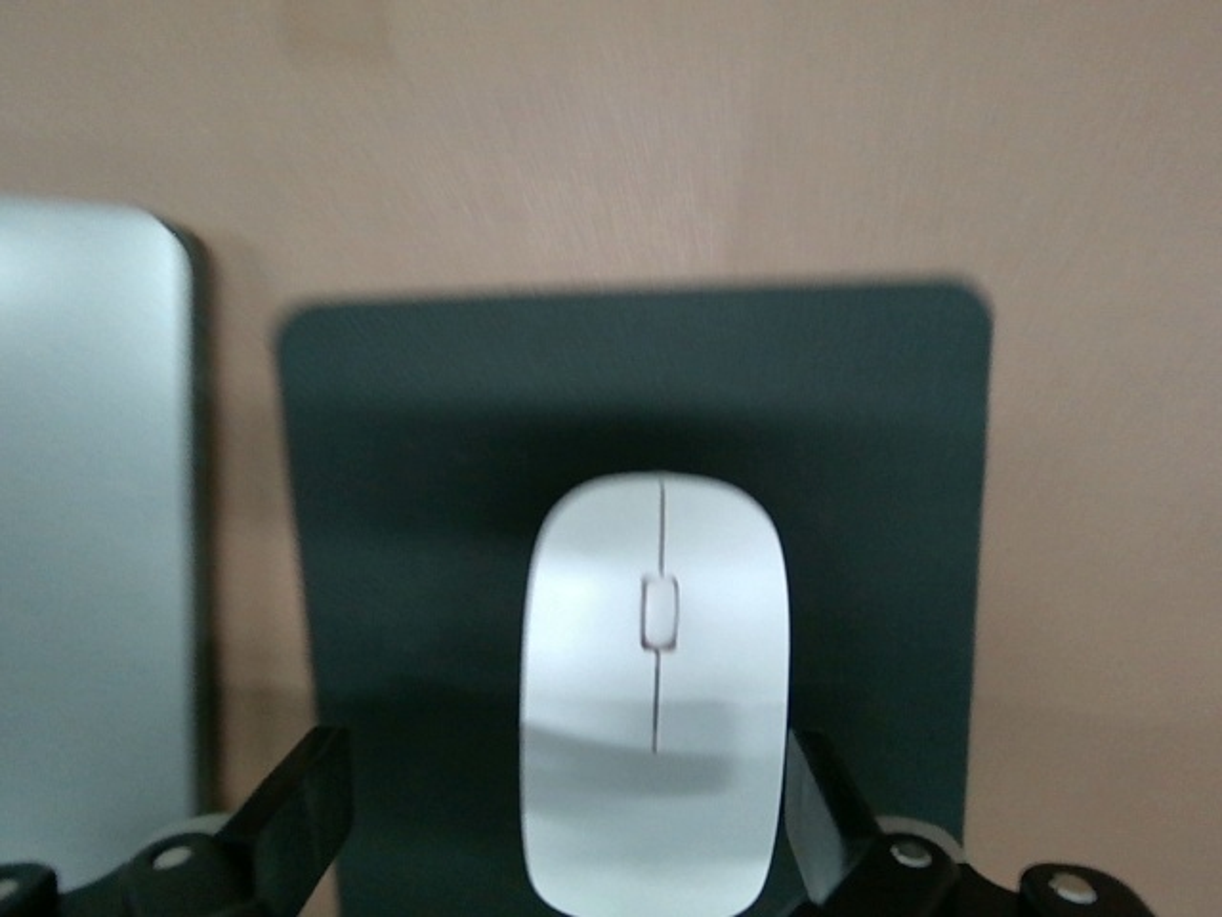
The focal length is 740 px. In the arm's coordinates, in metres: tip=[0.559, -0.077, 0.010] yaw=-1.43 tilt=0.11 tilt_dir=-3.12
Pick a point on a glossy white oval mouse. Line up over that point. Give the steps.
Glossy white oval mouse: pixel (655, 688)
Going straight down, the gripper lands at: (572, 731)
Offset right in the image ≈ 0.020 m
Offset up in the image ≈ 0.010 m
Image right, in the arm's axes = (cos(yaw), sin(yaw)) = (cos(-1.43), sin(-1.43)) = (0.140, -0.990)
Image up, in the arm's axes = (-sin(yaw), cos(yaw)) = (0.990, 0.140)
Move = offset right · image right + offset up · image up = 0.020 · (0.140, -0.990) + 0.010 · (0.990, 0.140) = (0.013, -0.018) m
New position = tip + move = (0.559, -0.077) + (0.013, -0.018) = (0.572, -0.095) m
Length of the move = √(0.013² + (-0.018)²) = 0.022 m
Lined up before the move (within 0.02 m)? 0.022 ≥ 0.02, so no
